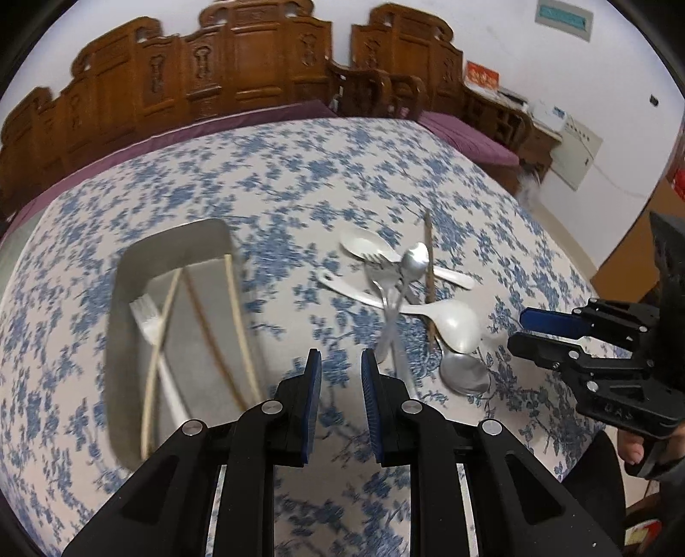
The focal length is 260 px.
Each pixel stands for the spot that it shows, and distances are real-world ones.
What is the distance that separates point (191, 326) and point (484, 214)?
43.4cm

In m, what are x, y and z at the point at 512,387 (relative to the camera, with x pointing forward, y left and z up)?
(0.206, -0.166, -0.093)

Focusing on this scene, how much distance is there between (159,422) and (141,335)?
0.087 m

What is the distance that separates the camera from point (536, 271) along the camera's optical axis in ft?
1.012

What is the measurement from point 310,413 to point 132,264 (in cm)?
24.4

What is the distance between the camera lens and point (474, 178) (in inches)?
17.87

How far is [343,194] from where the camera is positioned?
35.2 centimetres

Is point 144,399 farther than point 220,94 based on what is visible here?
No

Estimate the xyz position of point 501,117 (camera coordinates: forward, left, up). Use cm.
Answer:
(94.3, -82.0, 89.5)

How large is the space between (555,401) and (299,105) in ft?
4.197

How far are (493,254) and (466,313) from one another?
14.1 centimetres

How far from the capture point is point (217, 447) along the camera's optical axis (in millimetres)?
63

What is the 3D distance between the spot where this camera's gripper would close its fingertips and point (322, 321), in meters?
0.104

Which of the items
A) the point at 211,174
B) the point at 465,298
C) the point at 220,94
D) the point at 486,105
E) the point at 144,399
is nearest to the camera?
the point at 144,399

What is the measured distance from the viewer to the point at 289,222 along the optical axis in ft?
1.010

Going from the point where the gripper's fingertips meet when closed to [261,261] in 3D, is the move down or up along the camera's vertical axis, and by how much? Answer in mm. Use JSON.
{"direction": "up", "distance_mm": 66}

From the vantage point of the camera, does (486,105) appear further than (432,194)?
Yes

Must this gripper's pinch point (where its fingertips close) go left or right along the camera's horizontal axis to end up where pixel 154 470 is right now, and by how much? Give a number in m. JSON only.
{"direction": "left", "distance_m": 0.049}

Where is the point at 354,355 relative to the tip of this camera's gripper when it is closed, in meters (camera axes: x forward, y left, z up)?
(0.086, -0.011, -0.019)

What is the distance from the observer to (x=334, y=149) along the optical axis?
17.61 inches

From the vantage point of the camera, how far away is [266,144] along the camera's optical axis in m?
0.446

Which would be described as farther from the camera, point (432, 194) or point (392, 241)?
point (432, 194)

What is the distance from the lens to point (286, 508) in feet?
0.451

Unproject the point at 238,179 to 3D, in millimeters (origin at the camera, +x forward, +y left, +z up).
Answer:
(362, 162, 175)

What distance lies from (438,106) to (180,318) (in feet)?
5.276

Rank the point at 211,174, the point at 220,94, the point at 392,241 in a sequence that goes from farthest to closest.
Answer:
the point at 220,94 → the point at 211,174 → the point at 392,241

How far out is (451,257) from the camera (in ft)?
0.982
